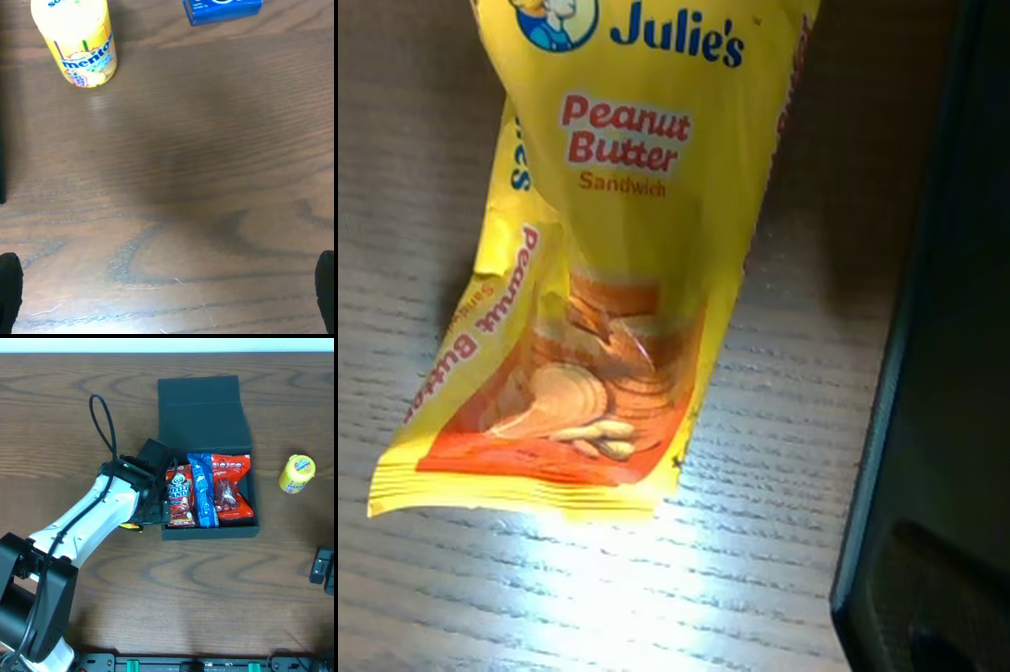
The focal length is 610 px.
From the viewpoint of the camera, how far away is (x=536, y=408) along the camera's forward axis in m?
0.101

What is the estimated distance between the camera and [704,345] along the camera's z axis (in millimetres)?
115

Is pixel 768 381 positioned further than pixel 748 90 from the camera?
Yes

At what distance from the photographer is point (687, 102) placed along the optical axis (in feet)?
0.323

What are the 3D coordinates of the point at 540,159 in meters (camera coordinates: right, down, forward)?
(-0.021, -0.028, 0.094)

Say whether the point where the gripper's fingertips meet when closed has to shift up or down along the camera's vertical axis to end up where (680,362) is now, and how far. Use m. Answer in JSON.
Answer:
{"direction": "up", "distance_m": 0.029}

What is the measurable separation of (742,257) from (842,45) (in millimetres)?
44

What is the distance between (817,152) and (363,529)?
137 millimetres

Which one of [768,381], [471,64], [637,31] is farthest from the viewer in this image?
[768,381]

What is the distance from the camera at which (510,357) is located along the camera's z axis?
10.8 cm

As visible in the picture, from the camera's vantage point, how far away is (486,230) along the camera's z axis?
4.57 inches

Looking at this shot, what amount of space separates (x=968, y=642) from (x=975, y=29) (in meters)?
0.103

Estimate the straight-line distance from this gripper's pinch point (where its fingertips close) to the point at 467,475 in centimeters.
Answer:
3.1

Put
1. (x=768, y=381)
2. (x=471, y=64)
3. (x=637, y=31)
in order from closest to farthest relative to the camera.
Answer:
(x=637, y=31)
(x=471, y=64)
(x=768, y=381)

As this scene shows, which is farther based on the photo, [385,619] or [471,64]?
[385,619]

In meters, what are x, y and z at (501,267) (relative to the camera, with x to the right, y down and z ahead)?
(-0.034, -0.014, 0.117)

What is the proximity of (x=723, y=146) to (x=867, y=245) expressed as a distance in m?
0.041

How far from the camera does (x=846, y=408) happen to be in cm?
14.0

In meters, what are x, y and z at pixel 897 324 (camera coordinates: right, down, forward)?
(0.045, -0.003, 0.134)

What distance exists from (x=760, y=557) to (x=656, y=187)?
96mm

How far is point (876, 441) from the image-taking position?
0.141 metres

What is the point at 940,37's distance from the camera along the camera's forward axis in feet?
0.391

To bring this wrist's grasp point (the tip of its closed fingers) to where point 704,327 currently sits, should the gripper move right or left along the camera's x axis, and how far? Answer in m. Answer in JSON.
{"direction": "right", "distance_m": 0.021}

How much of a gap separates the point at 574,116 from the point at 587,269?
0.94 inches

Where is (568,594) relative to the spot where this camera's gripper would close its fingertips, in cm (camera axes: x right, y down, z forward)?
(-1.1, 3.2, 5.8)

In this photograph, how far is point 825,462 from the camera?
144mm
